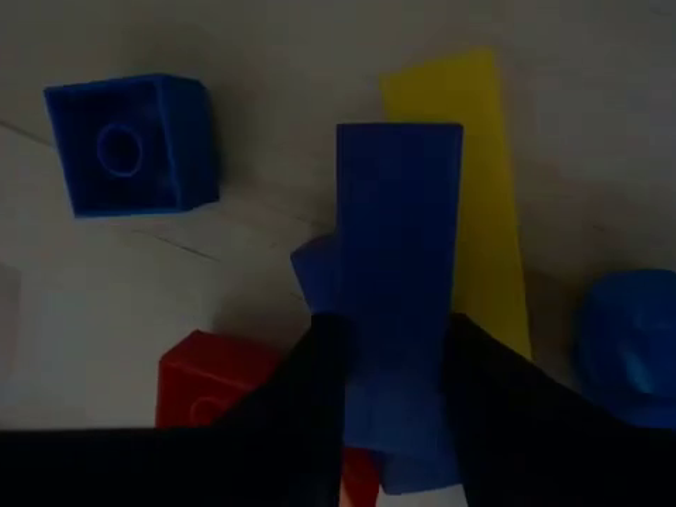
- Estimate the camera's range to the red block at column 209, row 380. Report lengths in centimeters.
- 12.1 cm
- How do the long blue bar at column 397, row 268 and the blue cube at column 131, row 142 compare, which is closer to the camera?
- the long blue bar
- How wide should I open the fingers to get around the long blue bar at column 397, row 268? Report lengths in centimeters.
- 2.3 cm
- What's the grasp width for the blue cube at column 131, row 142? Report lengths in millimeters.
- 38 mm
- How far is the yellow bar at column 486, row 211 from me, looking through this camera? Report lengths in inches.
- 4.2 in
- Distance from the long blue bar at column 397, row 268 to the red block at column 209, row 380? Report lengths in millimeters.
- 63 mm
